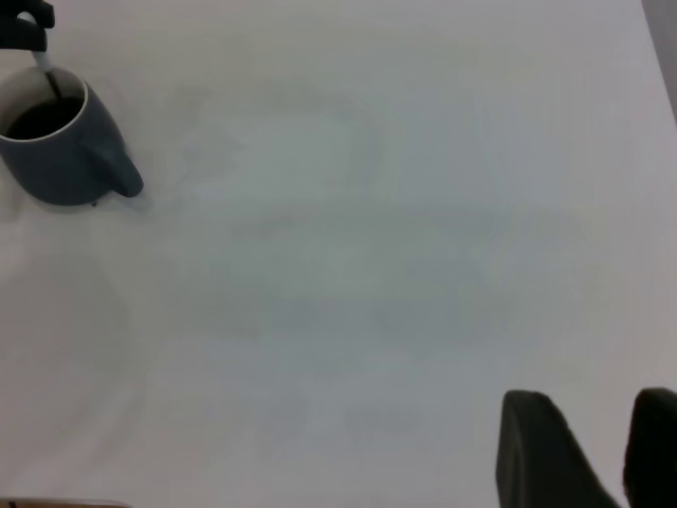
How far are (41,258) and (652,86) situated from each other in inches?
22.15

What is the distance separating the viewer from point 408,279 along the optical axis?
0.511 metres

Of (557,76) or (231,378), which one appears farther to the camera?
(557,76)

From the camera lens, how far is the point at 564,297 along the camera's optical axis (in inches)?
19.89

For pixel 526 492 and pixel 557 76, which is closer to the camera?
pixel 526 492

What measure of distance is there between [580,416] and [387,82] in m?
0.339

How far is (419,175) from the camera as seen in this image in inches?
22.01

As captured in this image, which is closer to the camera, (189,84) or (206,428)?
(206,428)

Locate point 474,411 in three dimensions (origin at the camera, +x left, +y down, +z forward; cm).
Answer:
(-10.1, 10.9, 46.2)

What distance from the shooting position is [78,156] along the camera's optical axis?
1.647ft

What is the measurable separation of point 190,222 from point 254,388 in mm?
154

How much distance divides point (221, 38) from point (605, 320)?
433 millimetres

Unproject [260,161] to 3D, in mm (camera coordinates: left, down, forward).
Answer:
(63, -86, 564)

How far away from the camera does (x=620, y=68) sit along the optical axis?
62.0 centimetres

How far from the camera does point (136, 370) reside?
472 millimetres

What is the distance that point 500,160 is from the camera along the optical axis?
0.566 meters

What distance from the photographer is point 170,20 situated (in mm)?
642
